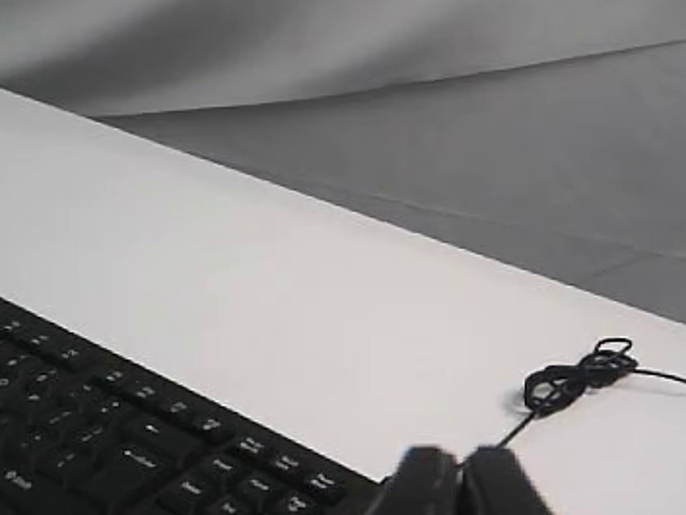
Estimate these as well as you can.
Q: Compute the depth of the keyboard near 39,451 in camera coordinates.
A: 0.391 m
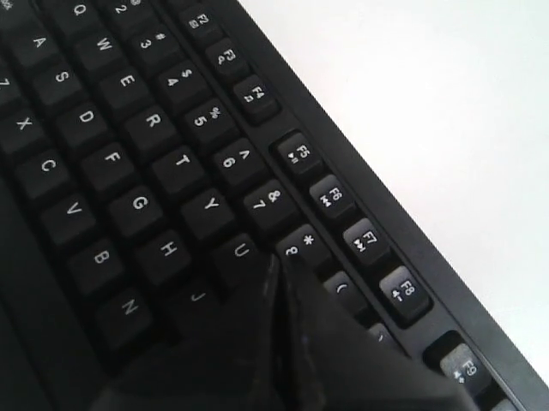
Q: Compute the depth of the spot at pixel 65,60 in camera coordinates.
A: 0.162 m
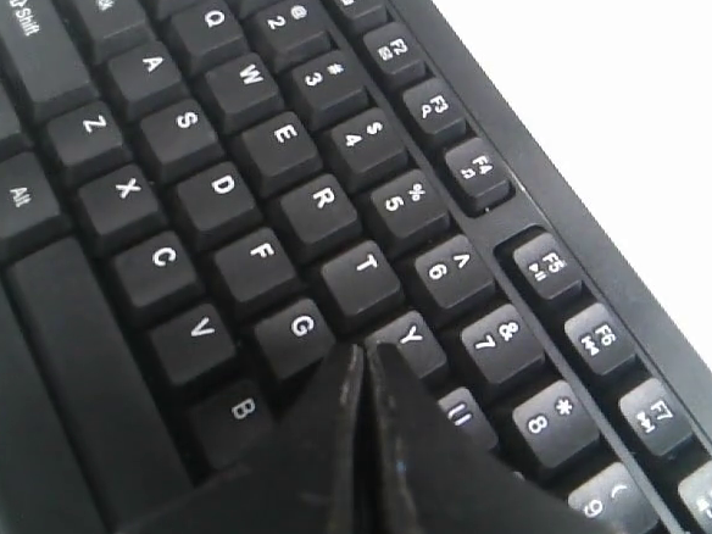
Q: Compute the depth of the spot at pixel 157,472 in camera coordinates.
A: 0.121 m
